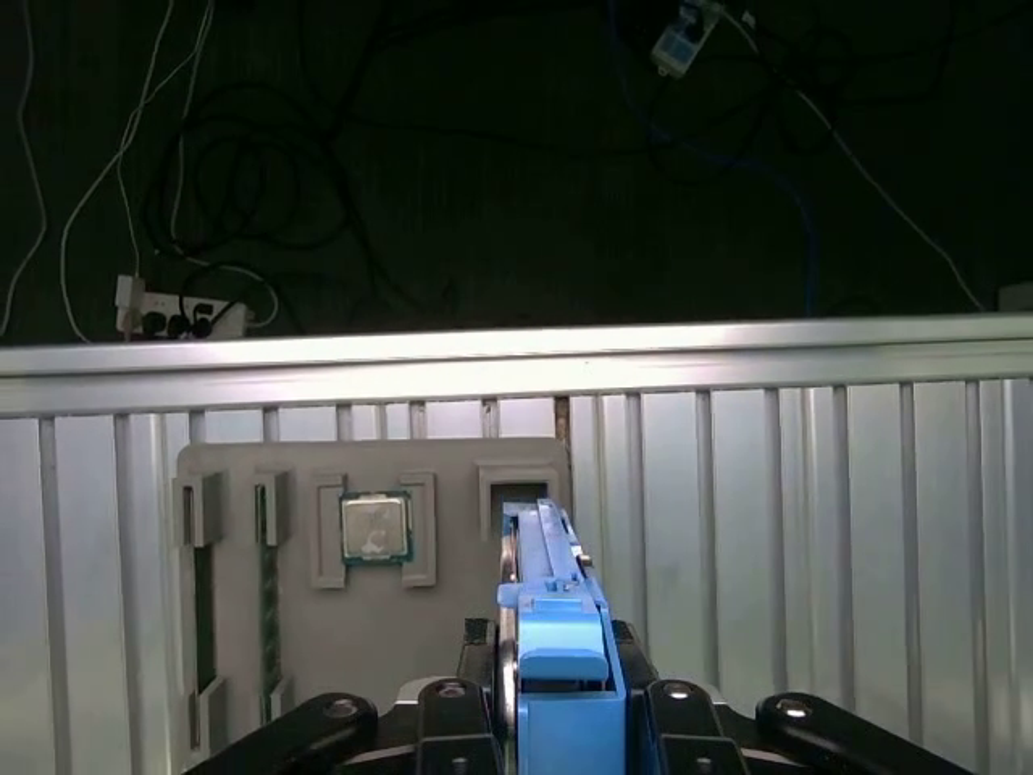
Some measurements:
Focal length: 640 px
Q: In this picture, how far from the camera is the processor chip at x=375, y=527?
A: 32.7 cm
Q: Is the disk at x=549, y=565 or is the grey fixture tray at x=454, y=599 the farther one from the camera?
A: the grey fixture tray
Q: Jaw opening for the processor chip at x=375, y=527?
A: 3.6 cm
